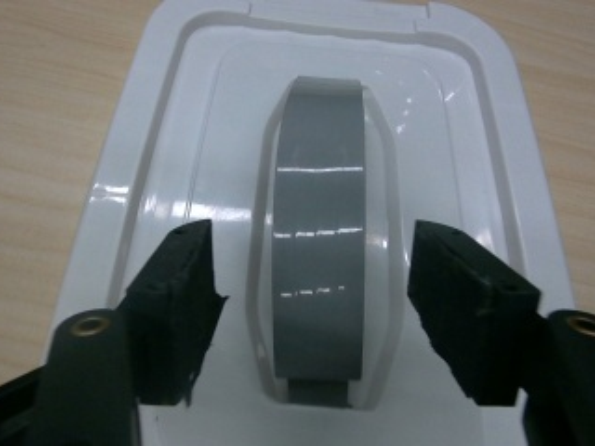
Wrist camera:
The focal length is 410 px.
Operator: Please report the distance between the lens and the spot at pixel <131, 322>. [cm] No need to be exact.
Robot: Roughly 7 centimetres.
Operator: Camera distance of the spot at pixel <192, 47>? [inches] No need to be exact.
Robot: Estimated at 7 inches.
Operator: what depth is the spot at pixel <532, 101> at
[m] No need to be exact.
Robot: Maybe 0.19 metres.
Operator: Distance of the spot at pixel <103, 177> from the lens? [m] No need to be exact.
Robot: It's 0.16 metres away.
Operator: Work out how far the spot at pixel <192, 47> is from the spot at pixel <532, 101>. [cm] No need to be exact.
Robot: They're about 16 centimetres apart.
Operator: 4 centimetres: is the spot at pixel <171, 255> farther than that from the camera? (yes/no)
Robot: yes
